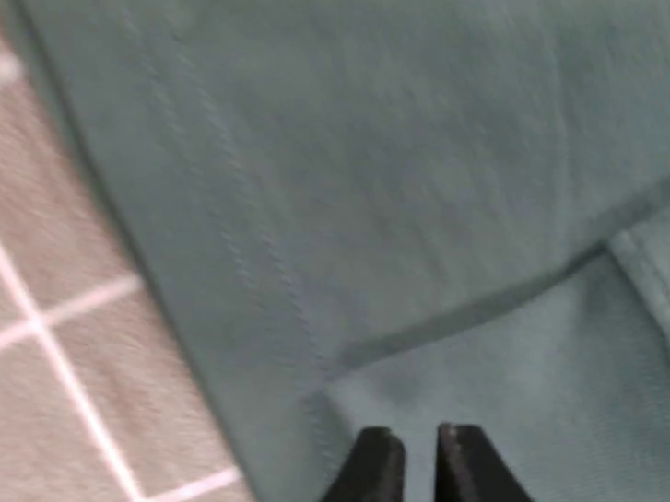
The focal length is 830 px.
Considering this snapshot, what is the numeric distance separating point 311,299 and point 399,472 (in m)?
0.053

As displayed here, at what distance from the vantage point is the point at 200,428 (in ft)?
0.504

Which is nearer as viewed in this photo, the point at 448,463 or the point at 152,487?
the point at 448,463

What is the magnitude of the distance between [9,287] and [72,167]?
25 millimetres

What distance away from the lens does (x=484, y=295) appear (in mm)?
142

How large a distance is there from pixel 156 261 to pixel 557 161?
0.230ft

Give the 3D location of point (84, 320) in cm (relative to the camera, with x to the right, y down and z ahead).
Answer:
(-4.4, 1.2, 15.2)

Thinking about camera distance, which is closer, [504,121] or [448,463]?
[448,463]

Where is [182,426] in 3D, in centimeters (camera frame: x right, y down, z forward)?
(-2.8, 3.2, 15.4)

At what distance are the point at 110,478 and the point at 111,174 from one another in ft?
0.188

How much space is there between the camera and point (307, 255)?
144 millimetres

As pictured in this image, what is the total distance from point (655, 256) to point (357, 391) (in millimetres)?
57

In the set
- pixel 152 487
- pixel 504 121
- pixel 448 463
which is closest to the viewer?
pixel 448 463

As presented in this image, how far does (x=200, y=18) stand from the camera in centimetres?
13.8

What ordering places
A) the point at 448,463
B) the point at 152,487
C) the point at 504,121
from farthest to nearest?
the point at 152,487 → the point at 504,121 → the point at 448,463

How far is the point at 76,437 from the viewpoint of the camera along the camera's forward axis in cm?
15.7

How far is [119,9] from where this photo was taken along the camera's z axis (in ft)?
0.457

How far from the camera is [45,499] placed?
0.161 metres

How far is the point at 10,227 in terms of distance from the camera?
15.0cm

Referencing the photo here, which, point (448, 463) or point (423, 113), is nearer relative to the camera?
point (448, 463)

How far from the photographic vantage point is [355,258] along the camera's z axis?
0.143 metres

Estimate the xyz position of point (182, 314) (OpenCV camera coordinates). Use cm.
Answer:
(-2.7, 1.1, 14.8)
